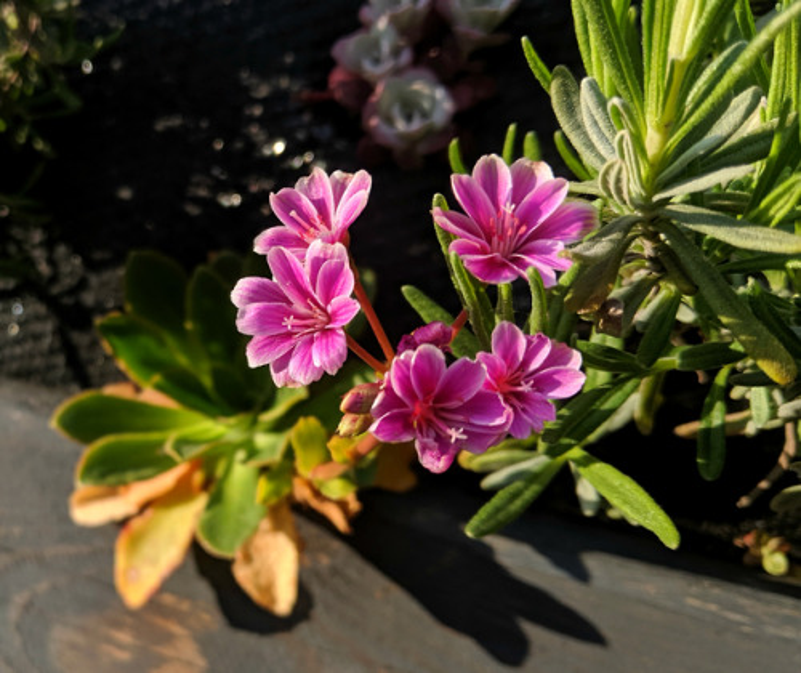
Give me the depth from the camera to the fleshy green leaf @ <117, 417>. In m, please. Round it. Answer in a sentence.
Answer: The estimated depth of the fleshy green leaf @ <117, 417> from the camera is 0.27 metres.
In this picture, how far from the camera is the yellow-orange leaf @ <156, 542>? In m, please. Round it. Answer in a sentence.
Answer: The distance between the lens and the yellow-orange leaf @ <156, 542> is 0.26 metres.
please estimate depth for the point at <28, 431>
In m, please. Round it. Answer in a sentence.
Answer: As far as I can tell, the point at <28, 431> is 0.29 metres from the camera.
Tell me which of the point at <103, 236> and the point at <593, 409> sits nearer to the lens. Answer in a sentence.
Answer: Of the point at <103, 236> and the point at <593, 409>, the camera is closer to the point at <593, 409>.
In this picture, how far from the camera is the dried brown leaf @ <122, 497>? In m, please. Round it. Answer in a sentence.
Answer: Looking through the camera, the dried brown leaf @ <122, 497> is about 0.28 metres away.
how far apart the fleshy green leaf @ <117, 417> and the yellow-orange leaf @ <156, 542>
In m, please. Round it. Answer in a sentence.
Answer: The 3D distance between the fleshy green leaf @ <117, 417> and the yellow-orange leaf @ <156, 542> comes to 0.03 metres.
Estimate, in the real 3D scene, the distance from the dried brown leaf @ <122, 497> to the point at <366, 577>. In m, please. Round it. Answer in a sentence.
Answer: The straight-line distance between the dried brown leaf @ <122, 497> and the point at <366, 577> is 0.06 metres.
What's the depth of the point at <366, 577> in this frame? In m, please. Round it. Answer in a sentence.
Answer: The distance between the lens and the point at <366, 577> is 0.26 metres.
